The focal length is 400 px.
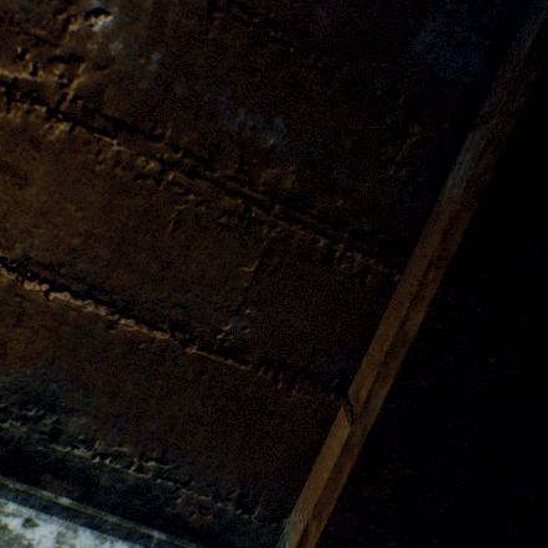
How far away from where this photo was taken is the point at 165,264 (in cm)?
88

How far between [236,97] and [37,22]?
0.40 meters

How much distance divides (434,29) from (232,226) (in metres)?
0.59

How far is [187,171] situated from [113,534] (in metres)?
0.81

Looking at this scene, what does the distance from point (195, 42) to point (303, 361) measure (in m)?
0.69

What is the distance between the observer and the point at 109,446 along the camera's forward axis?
0.90 meters

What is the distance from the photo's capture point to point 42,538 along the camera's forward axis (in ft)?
2.83

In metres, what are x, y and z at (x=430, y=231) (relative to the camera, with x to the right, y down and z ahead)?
(0.33, -0.09, 0.80)

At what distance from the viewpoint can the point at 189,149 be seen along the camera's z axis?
2.86ft

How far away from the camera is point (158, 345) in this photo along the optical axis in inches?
34.9

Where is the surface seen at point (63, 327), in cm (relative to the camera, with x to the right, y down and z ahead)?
(-44, 12, 89)

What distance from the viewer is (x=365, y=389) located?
2.50 feet

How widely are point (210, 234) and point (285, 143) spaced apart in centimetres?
25

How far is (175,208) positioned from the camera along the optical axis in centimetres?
88

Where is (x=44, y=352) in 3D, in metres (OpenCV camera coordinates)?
(-0.48, 0.17, 0.90)

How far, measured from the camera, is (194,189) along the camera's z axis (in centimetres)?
87

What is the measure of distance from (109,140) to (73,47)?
184mm

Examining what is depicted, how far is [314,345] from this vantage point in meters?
0.87
